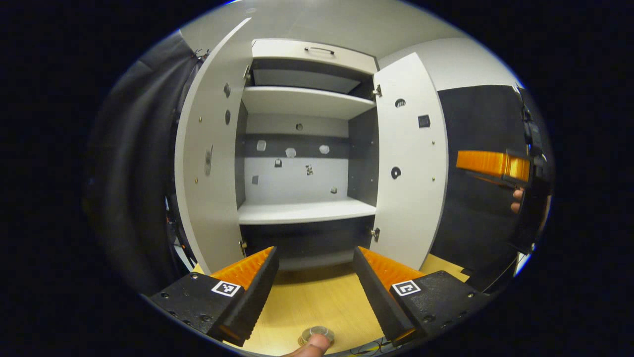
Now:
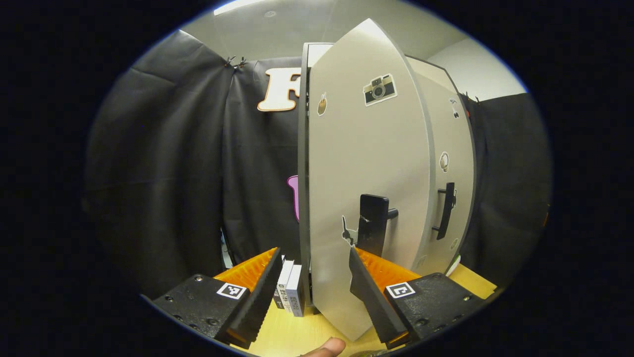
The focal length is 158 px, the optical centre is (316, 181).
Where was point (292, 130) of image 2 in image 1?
hidden
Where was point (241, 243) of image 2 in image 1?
hidden
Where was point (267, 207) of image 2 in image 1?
hidden
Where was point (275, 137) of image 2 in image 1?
hidden
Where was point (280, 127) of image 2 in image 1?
hidden
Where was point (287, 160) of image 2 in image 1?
hidden
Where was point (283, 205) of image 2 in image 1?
hidden
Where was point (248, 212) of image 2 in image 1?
hidden
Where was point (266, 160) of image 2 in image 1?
hidden
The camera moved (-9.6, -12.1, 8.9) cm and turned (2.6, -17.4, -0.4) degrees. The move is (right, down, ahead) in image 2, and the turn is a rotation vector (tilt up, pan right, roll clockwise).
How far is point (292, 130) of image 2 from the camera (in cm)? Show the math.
Same point in image 1: hidden, so can't triangulate
Depth by eye ≈ 66.9 cm
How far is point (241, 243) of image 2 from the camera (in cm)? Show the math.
Same point in image 1: hidden, so can't triangulate
Depth by eye ≈ 66.5 cm
